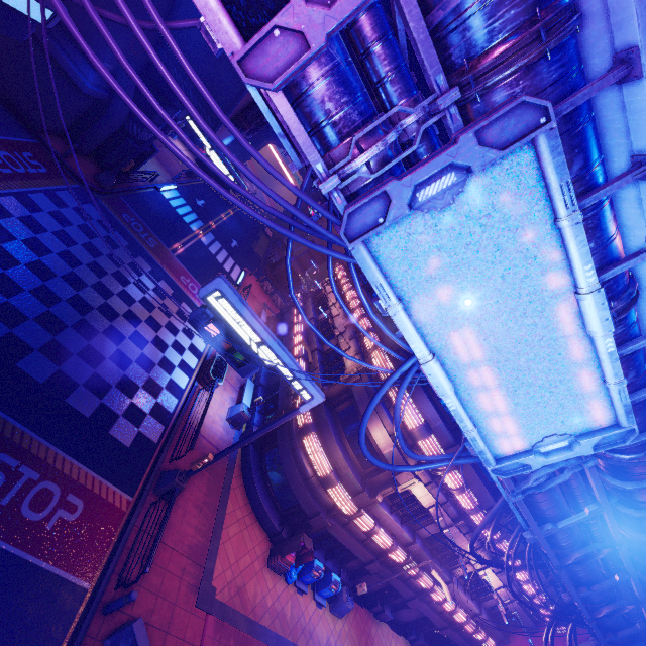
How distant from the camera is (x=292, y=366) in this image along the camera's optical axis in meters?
10.3

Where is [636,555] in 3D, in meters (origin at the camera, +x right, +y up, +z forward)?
(10.92, -8.10, 11.25)

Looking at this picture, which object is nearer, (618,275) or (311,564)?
(618,275)

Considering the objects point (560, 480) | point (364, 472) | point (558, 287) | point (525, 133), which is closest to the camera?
point (525, 133)

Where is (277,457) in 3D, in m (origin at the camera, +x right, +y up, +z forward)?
(-2.41, -7.07, 16.95)

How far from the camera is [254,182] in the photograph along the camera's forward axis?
5.64 m

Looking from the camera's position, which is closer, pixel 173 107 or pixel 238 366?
pixel 238 366

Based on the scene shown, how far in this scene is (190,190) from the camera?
35.1 metres

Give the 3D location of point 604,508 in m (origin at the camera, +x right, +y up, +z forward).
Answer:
(8.68, -5.72, 9.98)

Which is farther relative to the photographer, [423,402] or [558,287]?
[423,402]

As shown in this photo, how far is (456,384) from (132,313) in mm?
15872

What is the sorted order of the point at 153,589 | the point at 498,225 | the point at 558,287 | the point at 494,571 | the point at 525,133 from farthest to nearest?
the point at 494,571
the point at 153,589
the point at 558,287
the point at 498,225
the point at 525,133

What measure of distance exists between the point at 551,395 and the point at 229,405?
1638 cm

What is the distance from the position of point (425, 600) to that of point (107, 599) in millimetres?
19602

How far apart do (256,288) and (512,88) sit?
1291 inches

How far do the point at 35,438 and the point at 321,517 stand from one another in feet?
38.0

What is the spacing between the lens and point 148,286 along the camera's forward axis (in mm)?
18844

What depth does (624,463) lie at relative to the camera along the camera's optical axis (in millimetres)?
8609

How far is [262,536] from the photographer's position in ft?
50.6

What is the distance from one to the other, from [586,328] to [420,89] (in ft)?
20.8

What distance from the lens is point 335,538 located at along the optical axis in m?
17.6

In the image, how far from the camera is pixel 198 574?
11547 mm

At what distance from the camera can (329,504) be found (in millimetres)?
15719
